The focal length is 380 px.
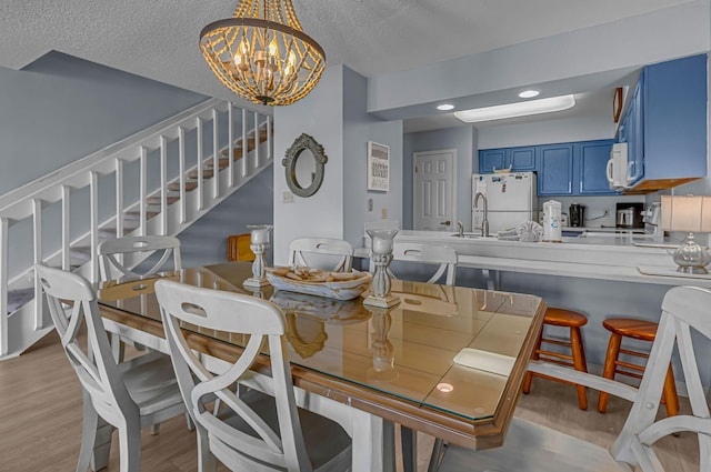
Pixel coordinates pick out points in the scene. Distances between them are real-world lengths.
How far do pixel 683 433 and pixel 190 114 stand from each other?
5.05 metres

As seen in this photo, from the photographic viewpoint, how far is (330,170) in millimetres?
3449

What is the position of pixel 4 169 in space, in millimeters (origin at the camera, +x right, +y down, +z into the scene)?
(-3176, -604, 3467)

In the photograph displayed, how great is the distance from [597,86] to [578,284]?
1538mm

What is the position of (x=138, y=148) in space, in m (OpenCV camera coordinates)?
(-2.09, -0.84, 3.67)

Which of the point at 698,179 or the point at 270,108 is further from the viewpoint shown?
the point at 270,108

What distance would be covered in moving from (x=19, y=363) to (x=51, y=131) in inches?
88.3

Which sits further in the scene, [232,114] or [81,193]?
[232,114]

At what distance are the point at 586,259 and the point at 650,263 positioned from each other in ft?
1.15

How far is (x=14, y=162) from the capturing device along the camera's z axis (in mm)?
3531

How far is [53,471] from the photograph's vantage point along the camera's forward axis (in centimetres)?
167

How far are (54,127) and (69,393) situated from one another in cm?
277

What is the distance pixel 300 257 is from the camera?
2686 mm

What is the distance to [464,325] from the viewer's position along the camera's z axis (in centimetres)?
123

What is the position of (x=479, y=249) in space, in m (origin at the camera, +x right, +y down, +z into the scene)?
(0.98, 0.11, 3.02)

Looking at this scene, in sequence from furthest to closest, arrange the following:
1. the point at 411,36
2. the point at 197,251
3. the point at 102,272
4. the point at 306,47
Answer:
1. the point at 197,251
2. the point at 411,36
3. the point at 102,272
4. the point at 306,47

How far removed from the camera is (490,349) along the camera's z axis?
1.03m

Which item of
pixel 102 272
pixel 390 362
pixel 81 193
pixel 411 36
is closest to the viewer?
pixel 390 362

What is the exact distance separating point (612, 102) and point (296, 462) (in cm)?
517

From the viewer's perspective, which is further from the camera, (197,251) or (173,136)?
(197,251)

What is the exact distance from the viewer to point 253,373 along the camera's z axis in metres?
1.02

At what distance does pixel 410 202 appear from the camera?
6.05m

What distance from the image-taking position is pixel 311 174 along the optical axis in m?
3.71
